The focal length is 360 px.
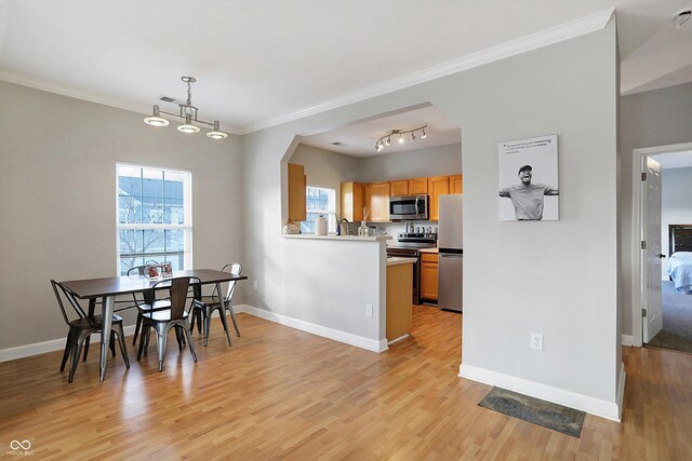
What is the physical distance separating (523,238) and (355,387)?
178 centimetres

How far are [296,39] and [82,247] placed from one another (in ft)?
10.6

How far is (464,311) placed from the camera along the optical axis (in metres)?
3.09

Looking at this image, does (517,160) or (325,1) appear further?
(517,160)

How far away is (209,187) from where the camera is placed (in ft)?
16.5

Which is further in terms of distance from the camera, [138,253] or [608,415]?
[138,253]

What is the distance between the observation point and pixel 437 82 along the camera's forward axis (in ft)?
10.6

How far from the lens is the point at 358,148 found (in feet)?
21.8

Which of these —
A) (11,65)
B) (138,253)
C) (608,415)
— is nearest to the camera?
(608,415)

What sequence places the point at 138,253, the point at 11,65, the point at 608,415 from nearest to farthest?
the point at 608,415, the point at 11,65, the point at 138,253

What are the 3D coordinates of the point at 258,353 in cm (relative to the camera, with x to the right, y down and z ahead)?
(-89, 127, 367)

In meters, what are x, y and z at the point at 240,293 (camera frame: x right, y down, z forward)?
(-1.60, 0.95, 5.42)

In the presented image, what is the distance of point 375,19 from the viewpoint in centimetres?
248

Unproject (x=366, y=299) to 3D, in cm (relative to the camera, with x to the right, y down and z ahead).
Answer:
(21, 74, 383)

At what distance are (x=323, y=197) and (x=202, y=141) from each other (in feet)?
8.66

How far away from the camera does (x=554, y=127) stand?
2.61m

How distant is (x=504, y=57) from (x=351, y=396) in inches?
115

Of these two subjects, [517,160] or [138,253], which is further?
[138,253]

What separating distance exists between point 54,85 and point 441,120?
440 centimetres

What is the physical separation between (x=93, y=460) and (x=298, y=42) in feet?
9.99

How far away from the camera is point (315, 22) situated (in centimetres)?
251

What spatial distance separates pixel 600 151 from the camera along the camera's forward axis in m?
2.43

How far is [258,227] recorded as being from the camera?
203 inches
